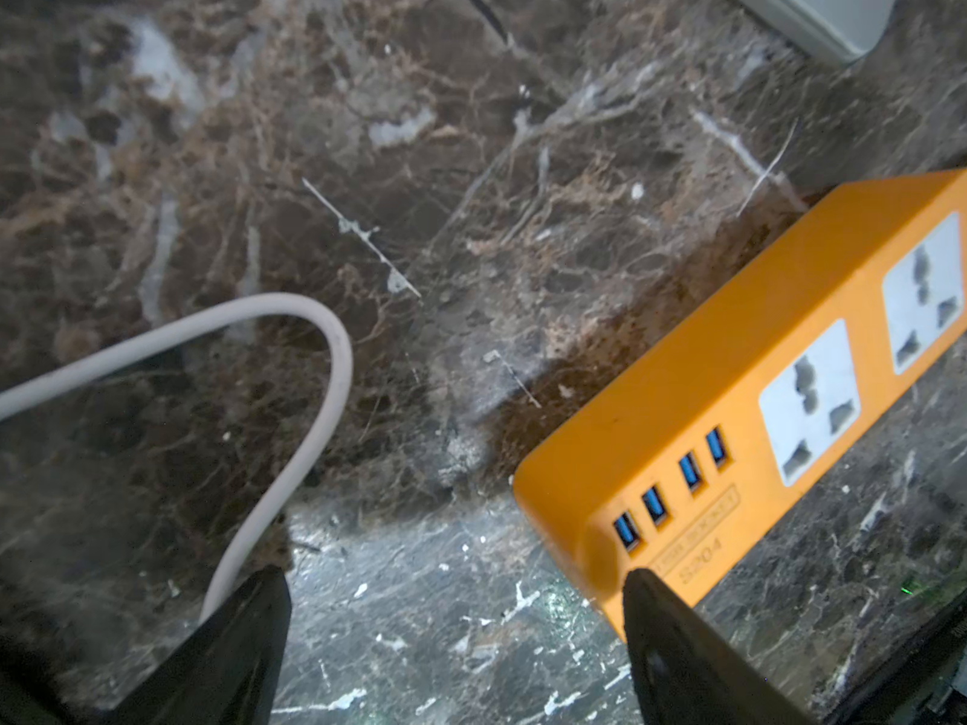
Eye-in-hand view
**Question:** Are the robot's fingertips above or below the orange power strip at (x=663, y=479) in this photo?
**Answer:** Below

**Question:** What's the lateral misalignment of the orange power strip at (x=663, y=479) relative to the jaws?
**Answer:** Right: 0.052 m

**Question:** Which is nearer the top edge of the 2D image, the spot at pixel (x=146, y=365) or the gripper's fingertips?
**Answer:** The spot at pixel (x=146, y=365)

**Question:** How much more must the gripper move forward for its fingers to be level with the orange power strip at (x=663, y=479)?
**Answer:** 0.014 m

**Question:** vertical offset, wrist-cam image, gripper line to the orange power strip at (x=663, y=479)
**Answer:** Up: 0.020 m

